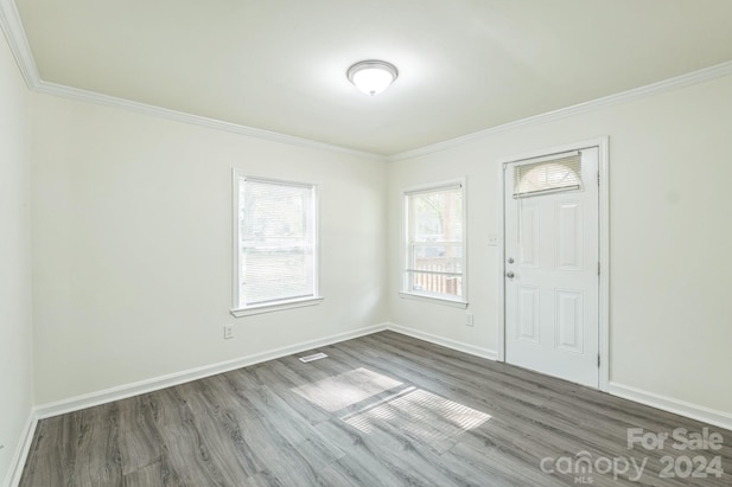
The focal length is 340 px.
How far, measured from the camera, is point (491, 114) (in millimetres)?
3269

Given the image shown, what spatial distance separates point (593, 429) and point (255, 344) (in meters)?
3.11

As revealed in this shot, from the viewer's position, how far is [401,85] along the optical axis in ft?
8.76

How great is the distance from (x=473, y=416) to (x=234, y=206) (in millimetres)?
2919

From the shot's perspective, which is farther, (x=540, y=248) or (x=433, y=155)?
(x=433, y=155)

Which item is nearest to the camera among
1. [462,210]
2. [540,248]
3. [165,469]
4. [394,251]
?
[165,469]

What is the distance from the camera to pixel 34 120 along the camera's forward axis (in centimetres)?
259

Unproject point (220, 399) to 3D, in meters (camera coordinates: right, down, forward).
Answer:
(-1.22, 1.31, 2.89)

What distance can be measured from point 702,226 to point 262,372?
12.8 ft

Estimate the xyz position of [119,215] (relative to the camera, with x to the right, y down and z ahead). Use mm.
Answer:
(-2086, -241, 2942)

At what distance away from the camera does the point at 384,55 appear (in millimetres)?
2235

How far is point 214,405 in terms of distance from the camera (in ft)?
9.16

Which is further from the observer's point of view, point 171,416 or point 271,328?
point 271,328

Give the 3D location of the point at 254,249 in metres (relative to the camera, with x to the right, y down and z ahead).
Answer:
(-1.22, 0.06, 3.79)

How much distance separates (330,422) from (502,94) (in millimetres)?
2904

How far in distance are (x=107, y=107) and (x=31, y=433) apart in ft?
8.11

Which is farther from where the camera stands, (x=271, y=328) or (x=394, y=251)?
(x=394, y=251)

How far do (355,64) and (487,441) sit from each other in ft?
8.79

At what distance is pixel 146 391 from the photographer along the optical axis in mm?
3028

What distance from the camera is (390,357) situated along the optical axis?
3864 millimetres

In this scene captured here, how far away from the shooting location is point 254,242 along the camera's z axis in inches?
149

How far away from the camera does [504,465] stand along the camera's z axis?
2.04 metres

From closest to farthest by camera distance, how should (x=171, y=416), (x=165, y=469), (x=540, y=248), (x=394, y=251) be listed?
(x=165, y=469), (x=171, y=416), (x=540, y=248), (x=394, y=251)
